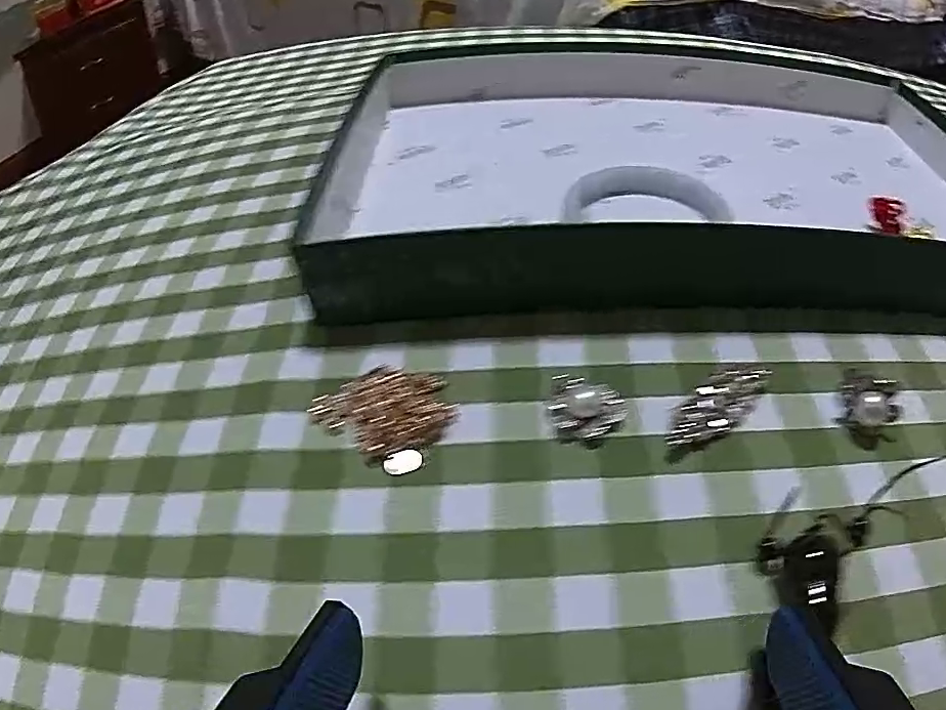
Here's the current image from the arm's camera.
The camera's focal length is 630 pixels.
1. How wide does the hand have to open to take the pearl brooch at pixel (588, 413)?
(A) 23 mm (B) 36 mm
(A)
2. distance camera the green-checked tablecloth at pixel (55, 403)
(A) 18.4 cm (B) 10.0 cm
(A)
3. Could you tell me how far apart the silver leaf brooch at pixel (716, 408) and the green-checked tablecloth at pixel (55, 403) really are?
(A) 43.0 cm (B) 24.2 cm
(B)
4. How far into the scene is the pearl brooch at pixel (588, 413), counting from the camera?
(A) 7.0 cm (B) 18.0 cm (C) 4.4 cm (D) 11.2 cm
(B)
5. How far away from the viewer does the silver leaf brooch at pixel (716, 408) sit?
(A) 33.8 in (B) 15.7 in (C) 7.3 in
(C)
